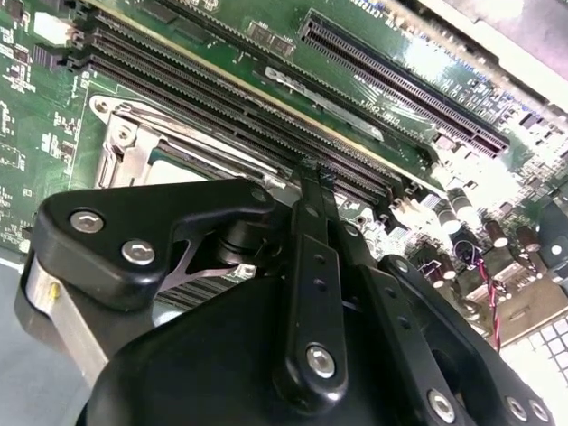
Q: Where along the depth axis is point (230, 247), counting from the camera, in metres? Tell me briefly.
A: The range from the camera to point (230, 247) is 0.106 m.
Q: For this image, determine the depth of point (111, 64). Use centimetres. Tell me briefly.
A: Along the camera's viewing axis, point (111, 64) is 13.1 cm out.
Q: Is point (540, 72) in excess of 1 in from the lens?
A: Yes
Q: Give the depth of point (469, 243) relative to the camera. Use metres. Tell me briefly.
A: Seen from the camera, point (469, 243) lies at a depth of 0.167 m.
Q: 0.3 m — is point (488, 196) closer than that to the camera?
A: Yes
